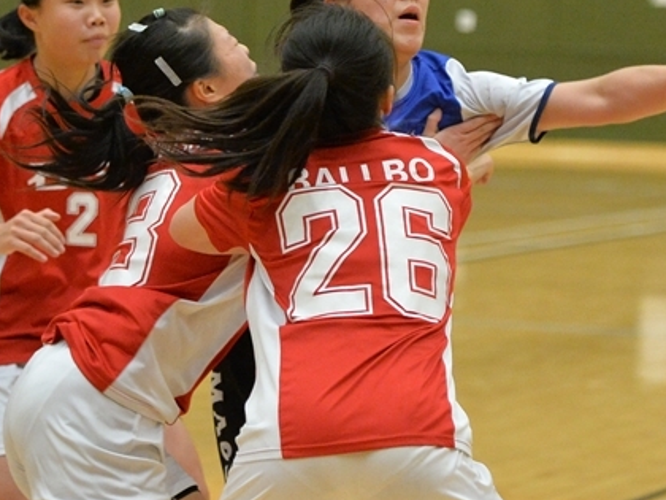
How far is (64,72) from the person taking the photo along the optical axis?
339 inches

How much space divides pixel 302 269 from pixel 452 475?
1.34 ft

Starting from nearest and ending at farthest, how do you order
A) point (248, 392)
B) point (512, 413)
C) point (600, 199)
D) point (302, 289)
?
point (302, 289), point (248, 392), point (512, 413), point (600, 199)

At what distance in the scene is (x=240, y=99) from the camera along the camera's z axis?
6196mm

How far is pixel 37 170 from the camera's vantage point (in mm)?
7167

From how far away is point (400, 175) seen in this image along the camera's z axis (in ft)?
20.1

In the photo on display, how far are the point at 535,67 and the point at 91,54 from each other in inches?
1187

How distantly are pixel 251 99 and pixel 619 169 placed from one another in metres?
30.3

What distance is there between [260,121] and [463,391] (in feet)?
30.6

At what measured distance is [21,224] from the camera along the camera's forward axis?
24.6 feet

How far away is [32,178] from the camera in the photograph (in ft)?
27.4

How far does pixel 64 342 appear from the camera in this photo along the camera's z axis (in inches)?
271

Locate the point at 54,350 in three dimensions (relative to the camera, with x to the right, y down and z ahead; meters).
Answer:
(-0.49, 0.18, 6.86)

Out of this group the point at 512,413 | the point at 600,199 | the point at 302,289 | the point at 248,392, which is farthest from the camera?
the point at 600,199

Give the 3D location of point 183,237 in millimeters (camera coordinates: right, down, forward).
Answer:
(-250, -21, 6474)

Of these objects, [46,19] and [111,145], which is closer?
[111,145]

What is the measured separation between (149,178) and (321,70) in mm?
1014

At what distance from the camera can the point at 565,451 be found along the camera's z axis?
1317 cm

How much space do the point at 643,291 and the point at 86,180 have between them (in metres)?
13.9

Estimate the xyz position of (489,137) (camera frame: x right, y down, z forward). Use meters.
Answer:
(0.32, -0.23, 7.92)

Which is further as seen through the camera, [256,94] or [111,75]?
[111,75]

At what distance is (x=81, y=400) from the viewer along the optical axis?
22.0 feet
